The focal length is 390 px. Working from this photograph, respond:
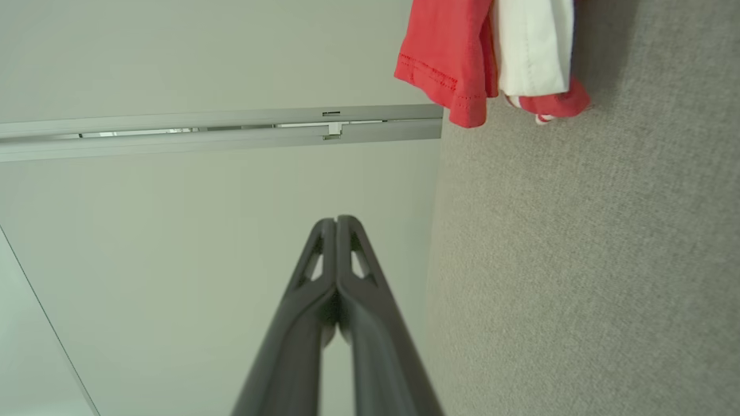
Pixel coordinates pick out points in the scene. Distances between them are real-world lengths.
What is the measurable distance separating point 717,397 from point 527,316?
0.101m

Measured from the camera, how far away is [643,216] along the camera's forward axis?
157mm

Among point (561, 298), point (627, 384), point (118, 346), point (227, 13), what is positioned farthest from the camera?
point (118, 346)

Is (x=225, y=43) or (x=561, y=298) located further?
(x=225, y=43)

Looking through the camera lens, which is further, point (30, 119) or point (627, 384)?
point (30, 119)

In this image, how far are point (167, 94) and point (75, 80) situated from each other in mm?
133

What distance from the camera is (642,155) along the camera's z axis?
15.4 centimetres

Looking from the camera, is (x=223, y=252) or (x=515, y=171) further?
(x=223, y=252)

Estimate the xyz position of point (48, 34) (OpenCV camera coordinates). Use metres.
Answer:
(-0.425, -0.230, 0.454)

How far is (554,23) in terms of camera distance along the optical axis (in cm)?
15.7

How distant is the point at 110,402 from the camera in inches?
32.10

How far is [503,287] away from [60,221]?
66.8cm

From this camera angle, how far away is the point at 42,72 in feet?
1.539

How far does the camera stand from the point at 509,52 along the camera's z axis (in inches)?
6.55

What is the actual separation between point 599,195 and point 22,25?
2.162ft

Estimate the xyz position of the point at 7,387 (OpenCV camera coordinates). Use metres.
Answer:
(-0.793, 0.400, 0.757)

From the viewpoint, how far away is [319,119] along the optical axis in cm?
57.7

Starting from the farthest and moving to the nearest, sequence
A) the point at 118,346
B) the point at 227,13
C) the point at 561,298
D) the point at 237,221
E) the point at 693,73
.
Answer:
the point at 118,346
the point at 237,221
the point at 227,13
the point at 561,298
the point at 693,73

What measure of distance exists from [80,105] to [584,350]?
0.612 meters

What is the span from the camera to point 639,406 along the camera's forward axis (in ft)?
0.552

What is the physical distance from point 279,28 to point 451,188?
1.070ft

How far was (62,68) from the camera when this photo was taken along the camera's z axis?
0.471 m

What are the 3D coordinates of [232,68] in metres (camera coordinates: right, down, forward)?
(-0.178, -0.182, 0.484)
